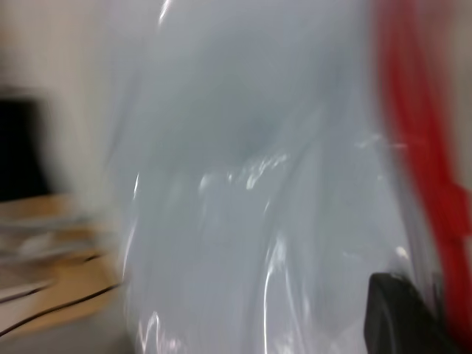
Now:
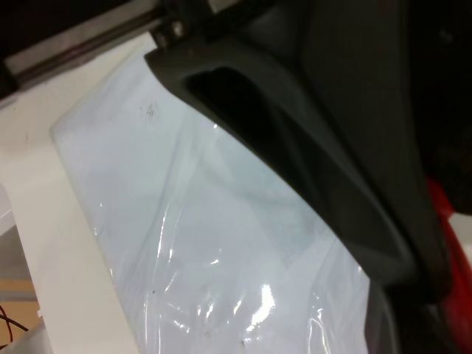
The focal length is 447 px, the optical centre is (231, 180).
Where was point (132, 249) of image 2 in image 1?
[121, 94]
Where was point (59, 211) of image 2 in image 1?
[62, 87]
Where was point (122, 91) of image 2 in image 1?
out of view
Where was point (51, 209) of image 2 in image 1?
[56, 88]
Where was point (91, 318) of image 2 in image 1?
[107, 175]
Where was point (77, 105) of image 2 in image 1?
out of view
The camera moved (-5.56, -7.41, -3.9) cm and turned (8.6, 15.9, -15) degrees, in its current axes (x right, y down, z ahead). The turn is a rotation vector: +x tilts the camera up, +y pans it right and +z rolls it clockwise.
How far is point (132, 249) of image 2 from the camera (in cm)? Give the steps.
Match in image 1: (121, 94)
Lens distortion: small
With the camera's turn undone = (121, 94) rotated by (-8.6, -15.9, 15) degrees = (2, 112)
Shift in y = 112 - 249 = -137 px
Pixels from centre = 112 - 180 = -68 px
Depth = (focal length * move down - pixels from centre * move ahead) / shift = (447 * (-7.41) - (-68) * (-3.9)) / (-137) = (-3312.27 - 265.2) / (-137) = -3577.47 / (-137) = 26.1 cm
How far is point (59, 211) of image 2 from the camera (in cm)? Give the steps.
Match in image 1: (62, 87)
Lens distortion: small
With the camera's turn undone = (62, 87) rotated by (-8.6, -15.9, 15) degrees = (-65, 84)
Shift in y = 84 - 211 = -127 px
Pixels from centre = 84 - 180 = -96 px
Depth = (focal length * move down - pixels from centre * move ahead) / shift = (447 * (-7.41) - (-96) * (-3.9)) / (-127) = (-3312.27 - 374.4) / (-127) = -3686.67 / (-127) = 29.0 cm
